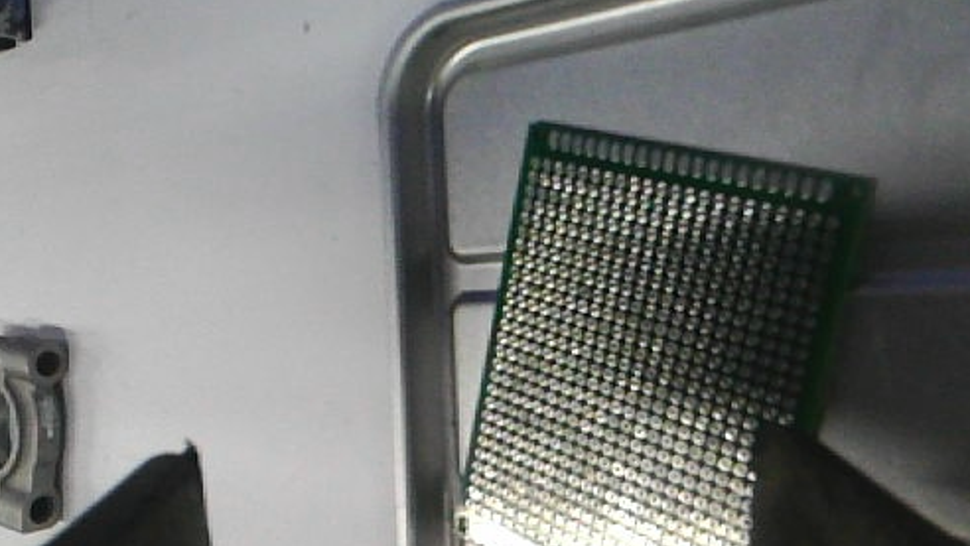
Before grasping the circuit board at 677,276, should you move the gripper right?

Yes.

left or right for the silver-grey metal tray at 896,34

Right.

What's the approach-axis offset to the circuit board at 677,276 from the fingertips? No need to be exact.

5cm.

Project the fingertip-to-silver-grey metal tray at 896,34 vector onto the approach axis: how long is it? No need to be exact.

5cm.

